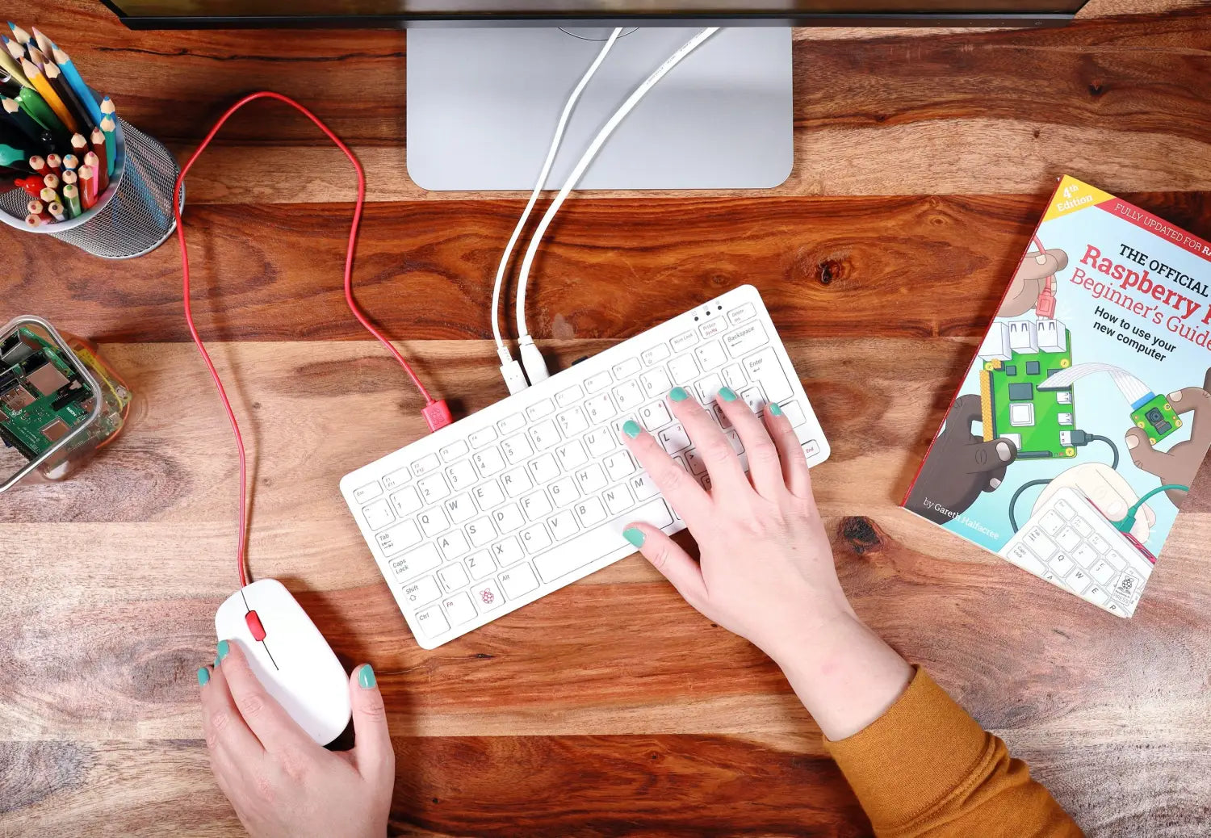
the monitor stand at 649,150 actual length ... 244 mm
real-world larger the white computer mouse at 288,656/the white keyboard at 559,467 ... the white keyboard
